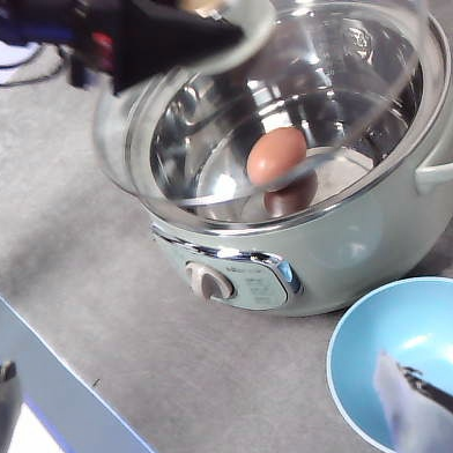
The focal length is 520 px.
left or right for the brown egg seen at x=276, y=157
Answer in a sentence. The brown egg seen at x=276, y=157 lies to the gripper's right.
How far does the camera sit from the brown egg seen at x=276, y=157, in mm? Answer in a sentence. In camera coordinates, the brown egg seen at x=276, y=157 has a depth of 414 mm.
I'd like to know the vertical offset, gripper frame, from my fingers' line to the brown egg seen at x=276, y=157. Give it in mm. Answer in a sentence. For the arm to point straight at the brown egg seen at x=276, y=157, its up/down shift in the gripper's own frame is 10 mm up.
